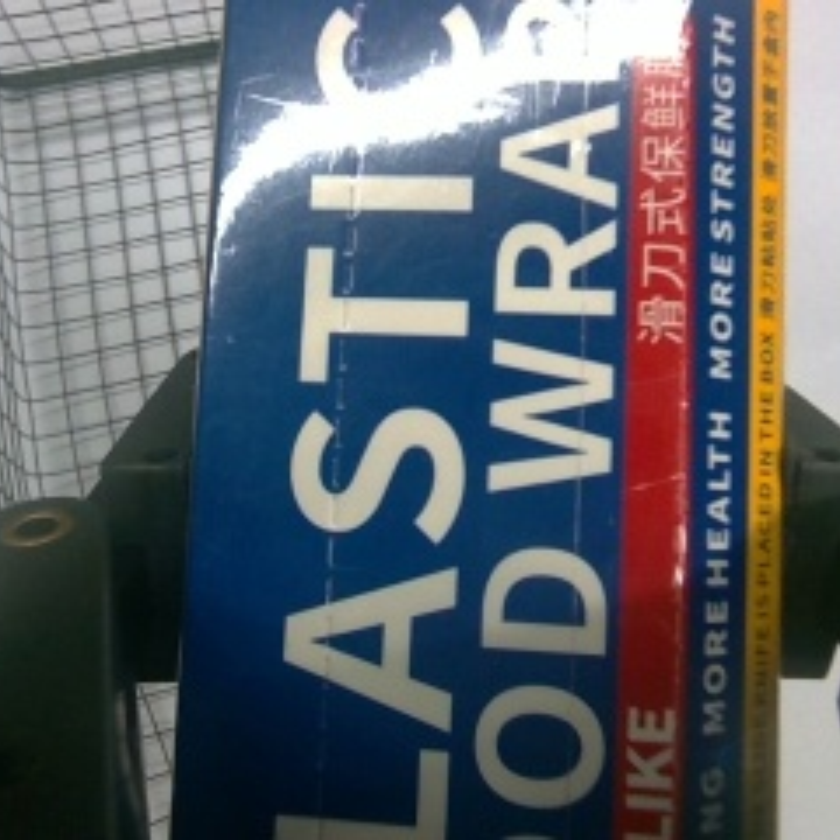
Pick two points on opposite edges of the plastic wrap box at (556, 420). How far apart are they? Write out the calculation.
Physical size ≈ 5.5 cm
Endpoints: (197, 418), (781, 422)
Size in the image = √((781 - 197)² + (422 - 418)²) = 584 px
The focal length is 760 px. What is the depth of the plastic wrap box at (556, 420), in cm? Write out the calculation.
Depth = focal length × physical size / size in the image = 760 × 5.5 / 584 = 7.2 cm
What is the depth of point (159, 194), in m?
0.283
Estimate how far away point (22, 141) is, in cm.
28.2
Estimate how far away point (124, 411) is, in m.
0.267
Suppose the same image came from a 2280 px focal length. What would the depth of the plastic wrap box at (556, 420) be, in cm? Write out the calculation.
Depth = focal length × physical size / size in the image = 2280 × 5.5 / 584 = 21.5 cm
